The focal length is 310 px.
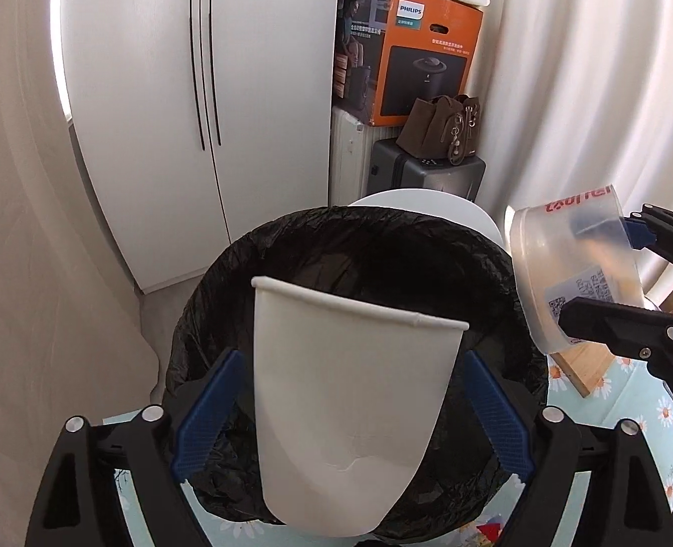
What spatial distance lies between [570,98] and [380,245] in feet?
3.099

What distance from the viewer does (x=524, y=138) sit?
0.872 meters

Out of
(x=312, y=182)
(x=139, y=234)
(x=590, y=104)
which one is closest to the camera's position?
(x=590, y=104)

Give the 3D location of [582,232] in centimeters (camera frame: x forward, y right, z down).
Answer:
(9.3, 9.8, -1.6)

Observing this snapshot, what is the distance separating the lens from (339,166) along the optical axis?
129.0 centimetres

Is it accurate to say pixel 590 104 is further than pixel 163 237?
No

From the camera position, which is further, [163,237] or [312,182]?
[312,182]

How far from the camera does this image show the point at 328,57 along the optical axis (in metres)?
0.961

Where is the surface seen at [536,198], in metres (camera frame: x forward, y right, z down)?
(0.903, 0.707, -0.266)

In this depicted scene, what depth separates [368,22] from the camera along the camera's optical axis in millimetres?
766

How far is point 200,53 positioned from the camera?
74.9 cm

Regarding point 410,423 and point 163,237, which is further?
point 163,237

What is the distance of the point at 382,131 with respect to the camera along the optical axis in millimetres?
1048

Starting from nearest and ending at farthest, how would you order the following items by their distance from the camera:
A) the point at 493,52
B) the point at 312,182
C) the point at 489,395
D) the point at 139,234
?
the point at 489,395 < the point at 493,52 < the point at 139,234 < the point at 312,182

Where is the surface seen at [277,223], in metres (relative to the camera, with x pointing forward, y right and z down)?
(0.238, -0.046, -0.039)

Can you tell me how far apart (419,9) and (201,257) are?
1.330 metres

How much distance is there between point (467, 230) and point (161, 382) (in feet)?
3.960

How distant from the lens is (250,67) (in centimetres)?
86.6

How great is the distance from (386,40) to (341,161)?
0.582 meters

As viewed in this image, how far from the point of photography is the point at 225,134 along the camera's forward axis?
100.5 cm

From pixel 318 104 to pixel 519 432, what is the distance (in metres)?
1.257

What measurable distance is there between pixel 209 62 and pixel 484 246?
1040mm

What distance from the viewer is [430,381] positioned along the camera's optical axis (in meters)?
0.078
